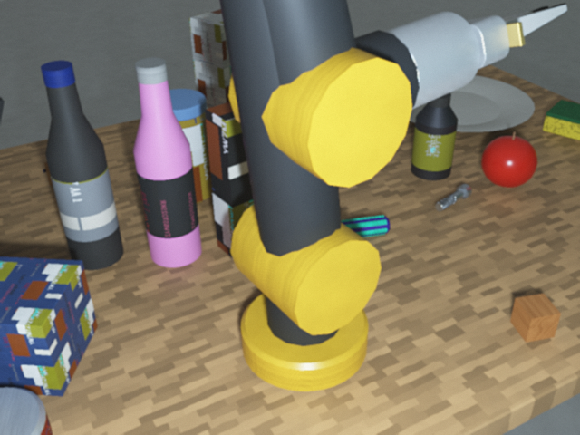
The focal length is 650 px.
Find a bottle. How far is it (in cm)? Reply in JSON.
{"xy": [434, 140], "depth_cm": 87.0}
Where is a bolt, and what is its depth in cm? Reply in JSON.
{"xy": [454, 197], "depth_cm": 84.1}
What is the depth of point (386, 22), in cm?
395.2
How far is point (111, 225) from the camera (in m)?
0.733
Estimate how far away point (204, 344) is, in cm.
64.3
